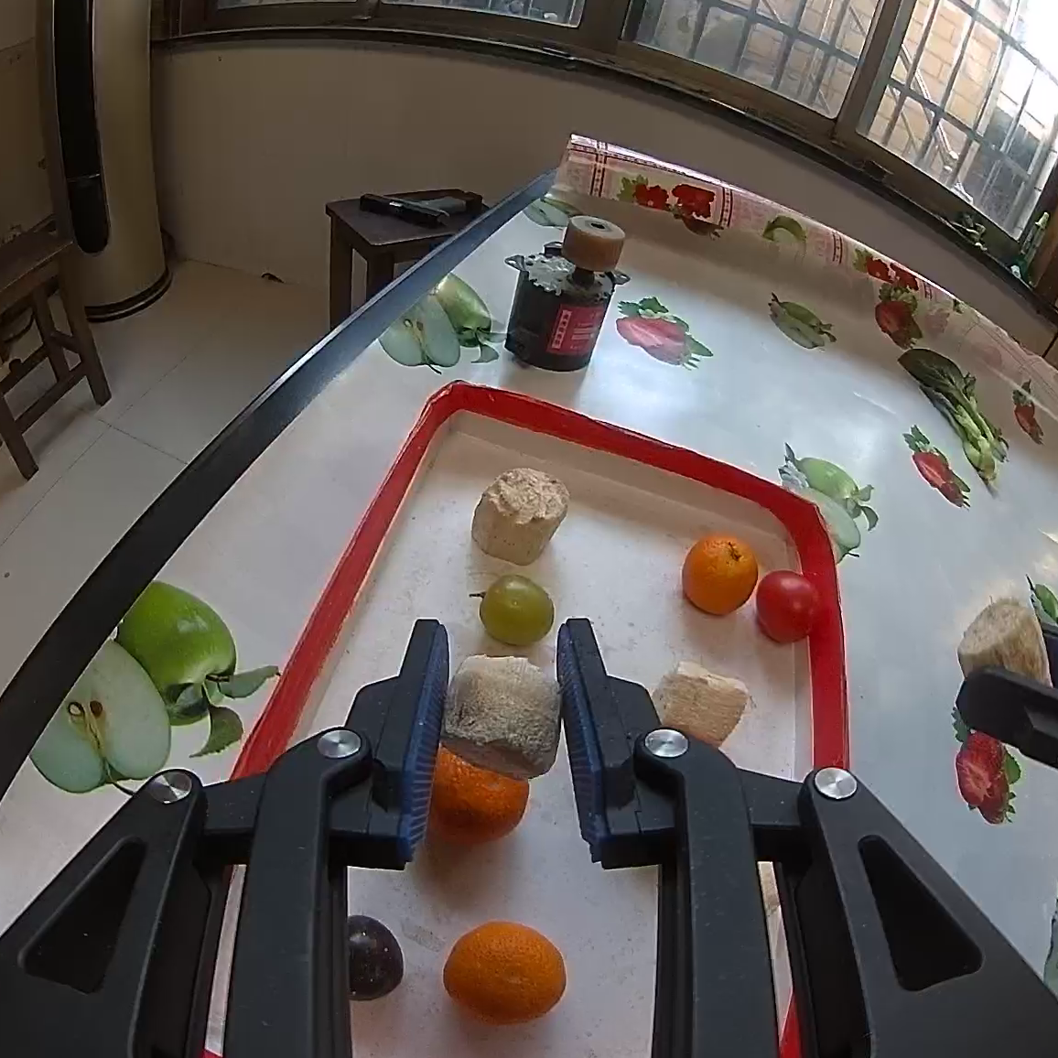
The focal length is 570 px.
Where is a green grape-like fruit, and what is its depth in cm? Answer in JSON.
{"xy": [517, 609], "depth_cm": 20.0}
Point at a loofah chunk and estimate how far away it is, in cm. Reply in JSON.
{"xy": [503, 719], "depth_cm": 10.3}
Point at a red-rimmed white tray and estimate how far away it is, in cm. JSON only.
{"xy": [437, 431], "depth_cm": 26.5}
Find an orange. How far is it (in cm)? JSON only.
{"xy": [479, 793], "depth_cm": 14.6}
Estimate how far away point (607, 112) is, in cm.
105.6
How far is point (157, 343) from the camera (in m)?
1.415
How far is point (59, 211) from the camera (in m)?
1.148
